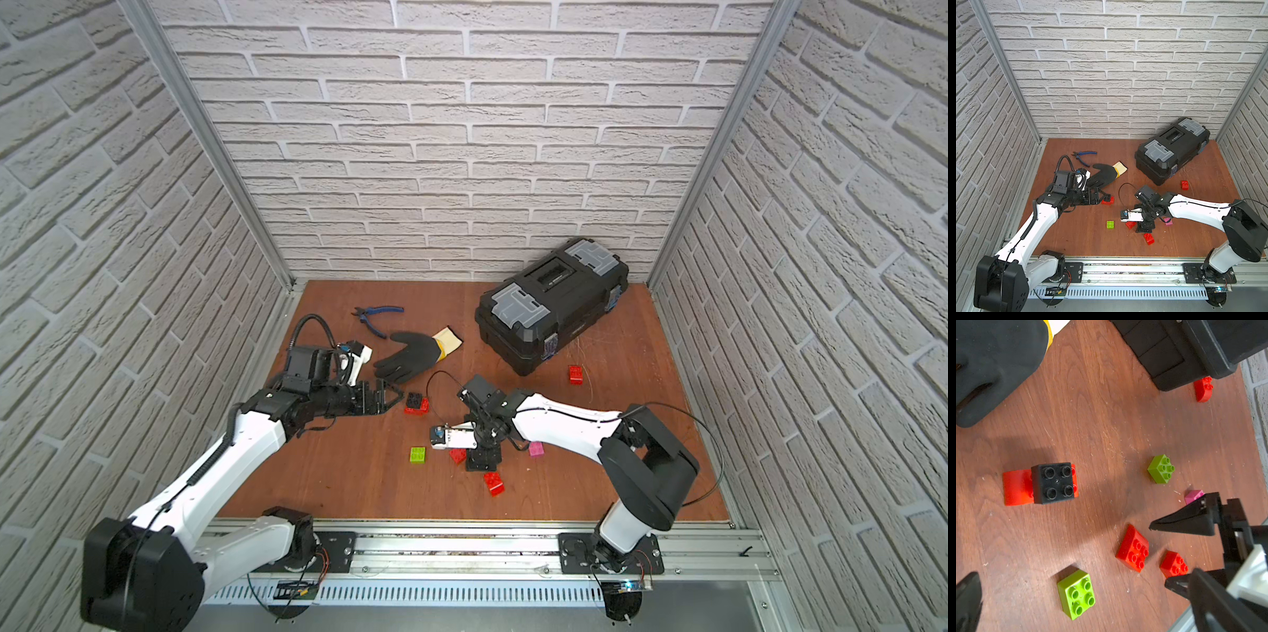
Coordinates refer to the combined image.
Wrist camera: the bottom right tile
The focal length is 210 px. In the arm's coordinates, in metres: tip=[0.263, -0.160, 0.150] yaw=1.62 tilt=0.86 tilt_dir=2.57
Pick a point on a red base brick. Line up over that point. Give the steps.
Red base brick: at (1017, 488)
Spot straight below the gripper: (1008, 536)
Error right in the image ≈ 0.001 m
Error up in the image ≈ 0.044 m
Image right, in the arm's axes = (cos(yaw), sin(yaw)) = (cos(1.62), sin(1.62)) = (-0.049, 0.999)
Image up, in the arm's axes = (-sin(yaw), cos(yaw)) = (-0.999, -0.049)
Move = error right * image right + error up * image up = 0.001 * (-0.049, 0.999) + 0.044 * (-0.999, -0.049) = (-0.044, -0.001) m
Target = tip + move = (0.263, -0.160) + (-0.044, -0.001) = (0.219, -0.161) m
Length of the move = sqrt((-0.044)^2 + (-0.001)^2) = 0.044 m
Lined up to begin with (within 0.02 m)? 0.044 >= 0.02, so no
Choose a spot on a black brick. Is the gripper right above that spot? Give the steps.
Black brick: at (1053, 482)
Spot straight below the gripper: (1008, 536)
Error right in the image ≈ 0.020 m
Error up in the image ≈ 0.047 m
Image right, in the arm's axes = (cos(yaw), sin(yaw)) = (cos(1.62), sin(1.62)) = (-0.049, 0.999)
Image up, in the arm's axes = (-sin(yaw), cos(yaw)) = (-0.999, -0.049)
Move = error right * image right + error up * image up = 0.020 * (-0.049, 0.999) + 0.047 * (-0.999, -0.049) = (-0.048, 0.018) m
Target = tip + move = (0.263, -0.160) + (-0.048, 0.018) = (0.215, -0.142) m
Length of the move = sqrt((-0.048)^2 + 0.018^2) = 0.051 m
Lined up (within 0.02 m)? 0.051 >= 0.02, so no
